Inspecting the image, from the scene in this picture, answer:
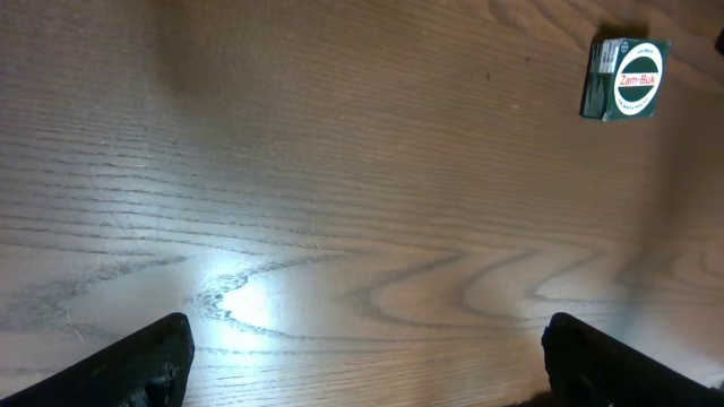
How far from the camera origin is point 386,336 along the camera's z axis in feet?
1.048

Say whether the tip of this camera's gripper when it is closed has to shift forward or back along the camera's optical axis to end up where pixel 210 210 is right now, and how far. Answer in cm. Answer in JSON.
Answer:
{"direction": "forward", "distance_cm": 13.1}

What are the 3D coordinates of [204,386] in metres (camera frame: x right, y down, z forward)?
(-0.117, 0.132, 0.265)

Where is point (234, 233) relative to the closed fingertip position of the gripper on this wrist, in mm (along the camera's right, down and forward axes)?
(-83, -15, 142)

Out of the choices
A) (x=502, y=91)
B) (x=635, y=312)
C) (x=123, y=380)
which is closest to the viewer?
(x=123, y=380)

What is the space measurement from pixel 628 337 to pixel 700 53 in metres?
0.357

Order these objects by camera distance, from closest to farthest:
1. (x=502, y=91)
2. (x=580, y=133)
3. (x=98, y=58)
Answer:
(x=98, y=58), (x=502, y=91), (x=580, y=133)

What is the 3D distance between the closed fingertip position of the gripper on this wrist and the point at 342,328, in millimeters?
214

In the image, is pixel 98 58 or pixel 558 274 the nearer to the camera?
pixel 98 58

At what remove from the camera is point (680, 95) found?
0.369 meters

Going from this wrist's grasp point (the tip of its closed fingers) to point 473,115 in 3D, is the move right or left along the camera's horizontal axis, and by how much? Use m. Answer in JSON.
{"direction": "right", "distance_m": 0.084}

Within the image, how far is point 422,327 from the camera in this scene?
333 millimetres

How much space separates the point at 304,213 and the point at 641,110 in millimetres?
315

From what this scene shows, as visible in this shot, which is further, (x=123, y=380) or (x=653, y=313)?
(x=653, y=313)

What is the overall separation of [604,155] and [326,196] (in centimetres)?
28.1

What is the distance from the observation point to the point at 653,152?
1.253ft

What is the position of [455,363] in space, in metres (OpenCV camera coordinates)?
(0.092, 0.160, 0.369)

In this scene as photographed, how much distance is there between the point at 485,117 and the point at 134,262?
26.2cm

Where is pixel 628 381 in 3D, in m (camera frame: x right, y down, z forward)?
(0.047, 0.032, 0.065)

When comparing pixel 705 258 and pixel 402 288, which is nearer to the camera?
pixel 402 288

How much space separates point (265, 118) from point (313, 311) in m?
0.148

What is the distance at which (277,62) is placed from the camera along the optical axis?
21.4cm

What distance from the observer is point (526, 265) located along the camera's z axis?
361mm

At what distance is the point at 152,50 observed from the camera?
188 millimetres

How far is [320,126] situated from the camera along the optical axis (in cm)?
23.6

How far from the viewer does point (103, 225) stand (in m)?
0.206

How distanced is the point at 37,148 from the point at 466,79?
10.27 inches
